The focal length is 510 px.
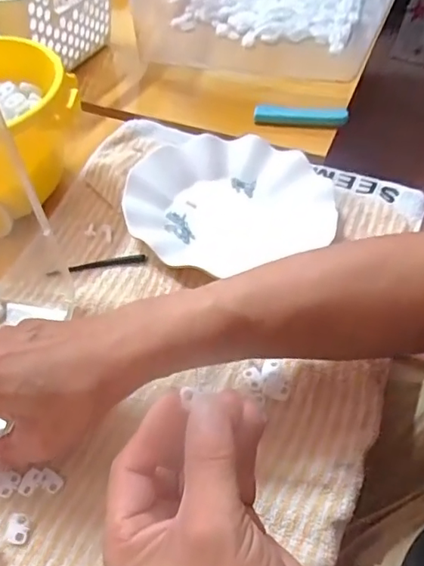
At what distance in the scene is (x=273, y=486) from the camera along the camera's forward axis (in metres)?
0.32

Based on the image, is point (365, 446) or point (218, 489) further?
point (365, 446)

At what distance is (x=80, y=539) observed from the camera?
28.7cm

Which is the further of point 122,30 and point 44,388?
point 122,30

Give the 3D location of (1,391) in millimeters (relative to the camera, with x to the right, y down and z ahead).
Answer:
(-115, 58, 261)

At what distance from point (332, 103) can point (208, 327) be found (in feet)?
1.55

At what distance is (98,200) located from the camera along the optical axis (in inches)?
19.68

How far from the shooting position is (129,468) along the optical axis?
0.22m

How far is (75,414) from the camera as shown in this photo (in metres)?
0.28

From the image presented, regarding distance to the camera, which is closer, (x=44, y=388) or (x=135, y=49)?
(x=44, y=388)

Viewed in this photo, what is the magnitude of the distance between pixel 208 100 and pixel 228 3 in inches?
8.15

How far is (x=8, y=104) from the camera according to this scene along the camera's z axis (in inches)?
18.88

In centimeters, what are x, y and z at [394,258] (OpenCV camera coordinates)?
(10.7, -1.2, 33.4)

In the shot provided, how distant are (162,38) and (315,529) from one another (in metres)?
0.63

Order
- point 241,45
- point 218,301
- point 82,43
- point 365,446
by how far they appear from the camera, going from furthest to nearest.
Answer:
point 241,45
point 82,43
point 365,446
point 218,301

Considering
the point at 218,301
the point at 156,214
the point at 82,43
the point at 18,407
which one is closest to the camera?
the point at 18,407

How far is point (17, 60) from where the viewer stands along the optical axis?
1.610ft

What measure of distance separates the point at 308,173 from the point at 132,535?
1.308 feet

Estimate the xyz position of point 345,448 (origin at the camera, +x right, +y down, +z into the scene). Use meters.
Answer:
(0.088, 0.112, 0.346)

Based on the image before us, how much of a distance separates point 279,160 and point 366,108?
1.27m

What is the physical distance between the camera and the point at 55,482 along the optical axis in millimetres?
307

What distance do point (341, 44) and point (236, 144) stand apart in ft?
0.95

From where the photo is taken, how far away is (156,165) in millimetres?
518
